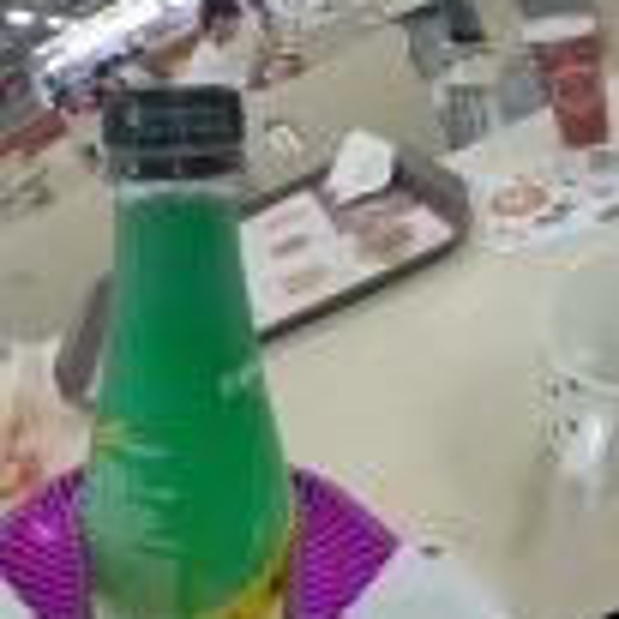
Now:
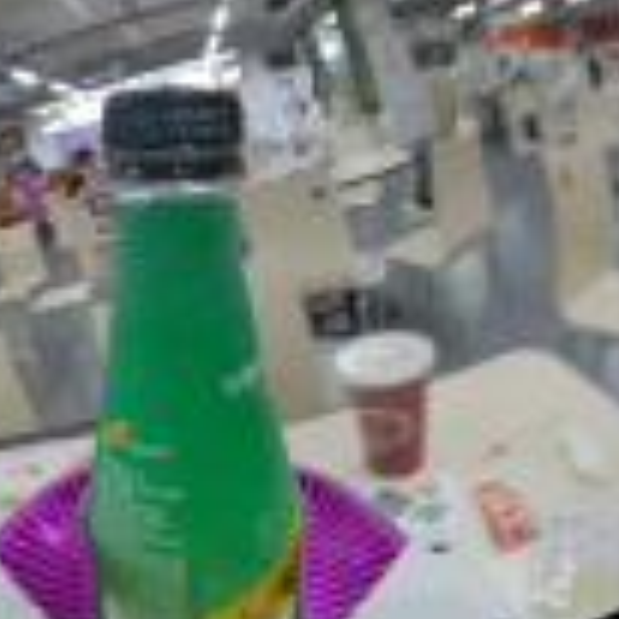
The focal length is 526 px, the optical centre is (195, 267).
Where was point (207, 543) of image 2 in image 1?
moved
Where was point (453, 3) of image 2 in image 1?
out of view
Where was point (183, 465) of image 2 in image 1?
moved
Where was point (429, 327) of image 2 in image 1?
hidden
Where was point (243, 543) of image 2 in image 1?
moved
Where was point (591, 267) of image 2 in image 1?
out of view
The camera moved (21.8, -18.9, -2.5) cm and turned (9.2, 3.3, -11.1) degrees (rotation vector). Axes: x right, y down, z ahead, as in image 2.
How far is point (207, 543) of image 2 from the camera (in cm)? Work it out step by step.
Same point in image 1: it moved, so can't triangulate
Depth by eye ≈ 8.4 cm
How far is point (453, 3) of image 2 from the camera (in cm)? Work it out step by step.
Same point in image 1: out of view, so can't triangulate
Depth by eye ≈ 632.2 cm
